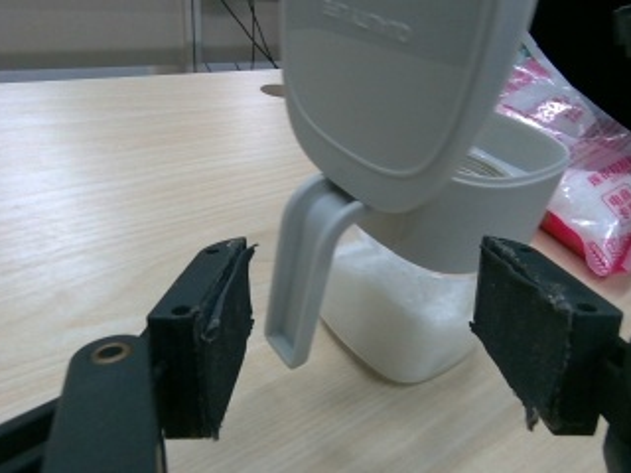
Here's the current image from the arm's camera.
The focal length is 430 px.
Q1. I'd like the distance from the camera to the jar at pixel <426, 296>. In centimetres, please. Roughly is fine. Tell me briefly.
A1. Estimated at 16 centimeters.

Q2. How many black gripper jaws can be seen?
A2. There are two black gripper jaws in view.

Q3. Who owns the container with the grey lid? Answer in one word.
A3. Unknown

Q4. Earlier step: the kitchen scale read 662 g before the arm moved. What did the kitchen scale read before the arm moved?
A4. 662 g

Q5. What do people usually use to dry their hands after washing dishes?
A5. A towel

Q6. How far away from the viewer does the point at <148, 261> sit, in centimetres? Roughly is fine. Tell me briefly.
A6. 24 centimeters or so.

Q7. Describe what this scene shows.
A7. A container with an open grey lid and a handle stands on a light wood-look table, with white contents visible through its clear lower part. Black gripper parts reach in from the bottom corners. A shiny pink and white plastic package lies behind on the right, and some thin dark cables hang in the background.

